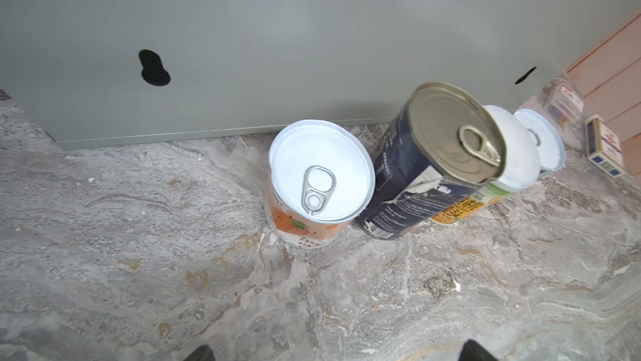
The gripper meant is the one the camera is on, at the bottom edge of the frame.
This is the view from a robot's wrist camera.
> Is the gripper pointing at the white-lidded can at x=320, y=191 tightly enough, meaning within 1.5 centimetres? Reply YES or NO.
NO
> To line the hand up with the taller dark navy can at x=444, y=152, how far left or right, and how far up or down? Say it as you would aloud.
Right: seven centimetres and up: five centimetres
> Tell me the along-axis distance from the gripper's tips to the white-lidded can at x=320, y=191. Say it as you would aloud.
Nine centimetres
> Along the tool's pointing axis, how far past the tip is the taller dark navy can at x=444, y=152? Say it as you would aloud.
Nine centimetres
